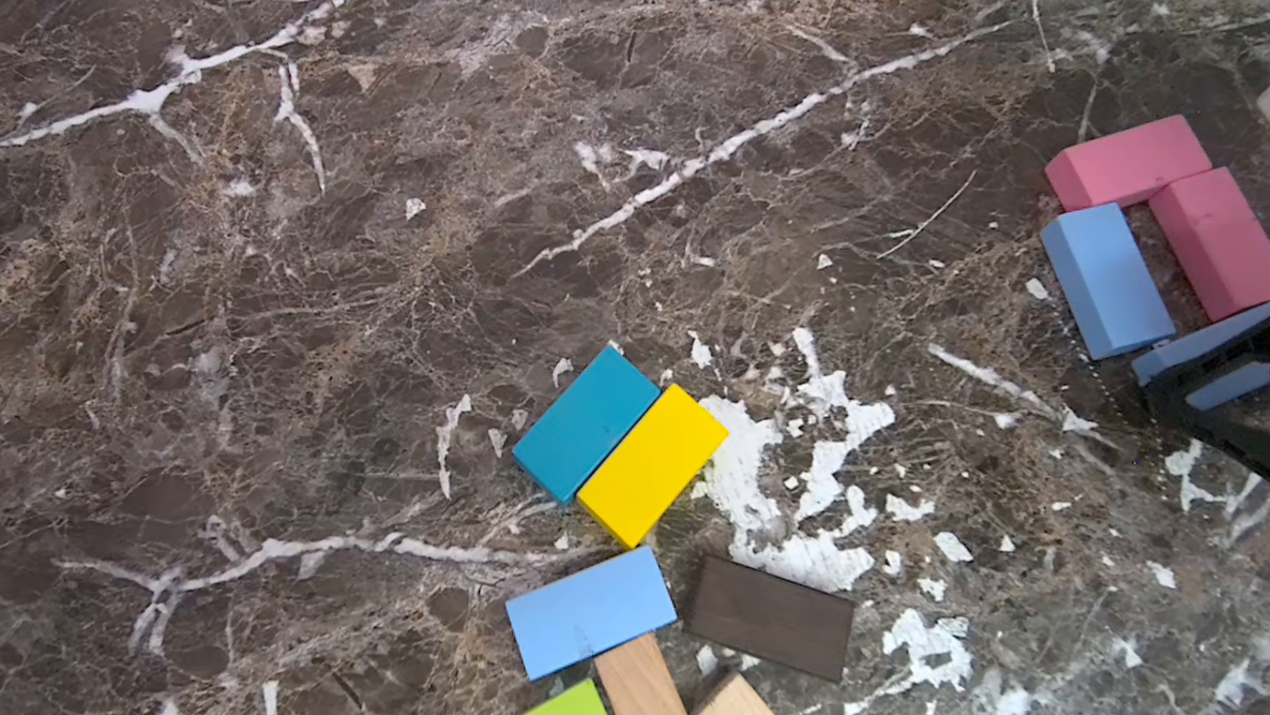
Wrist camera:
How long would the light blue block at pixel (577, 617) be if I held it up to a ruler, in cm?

My estimate is 6.0 centimeters.

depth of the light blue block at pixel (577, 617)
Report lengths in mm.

I'd estimate 273 millimeters.

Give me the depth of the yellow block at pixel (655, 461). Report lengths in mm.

The camera is 290 millimeters from the yellow block at pixel (655, 461).

